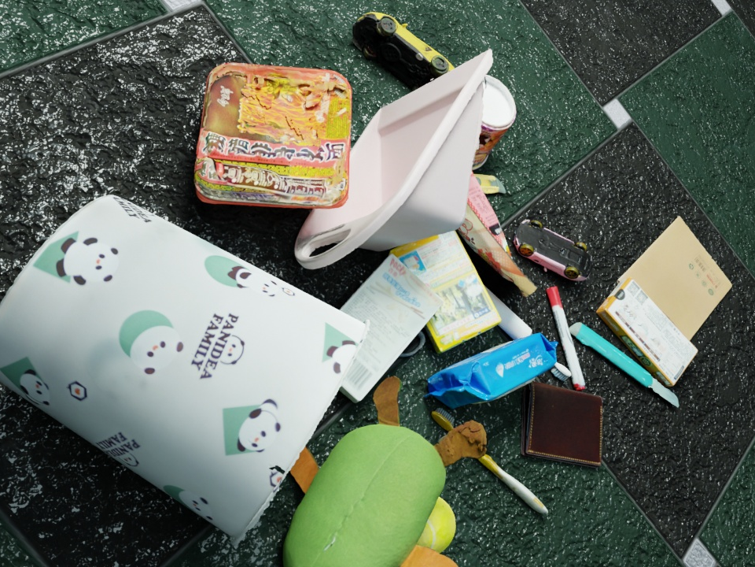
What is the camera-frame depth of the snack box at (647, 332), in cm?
105.0
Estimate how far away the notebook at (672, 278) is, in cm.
113.7
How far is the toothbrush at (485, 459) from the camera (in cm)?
86.6
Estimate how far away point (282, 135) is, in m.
0.777
